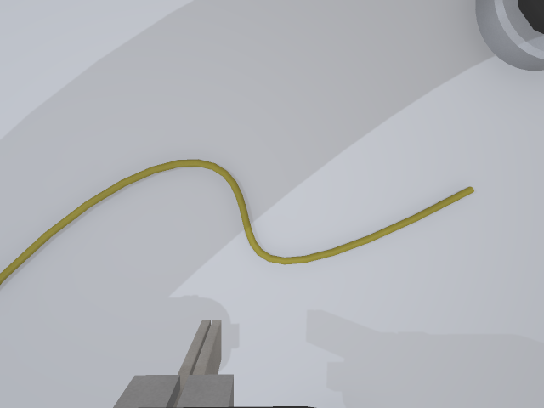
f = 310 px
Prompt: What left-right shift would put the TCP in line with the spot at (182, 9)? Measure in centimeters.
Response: Left by 2.9 cm

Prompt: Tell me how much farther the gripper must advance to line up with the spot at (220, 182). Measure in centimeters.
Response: 7.1 cm

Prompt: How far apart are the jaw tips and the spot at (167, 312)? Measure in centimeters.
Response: 8.2 cm

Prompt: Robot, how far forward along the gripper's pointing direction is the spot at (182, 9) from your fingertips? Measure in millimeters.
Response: 73 mm

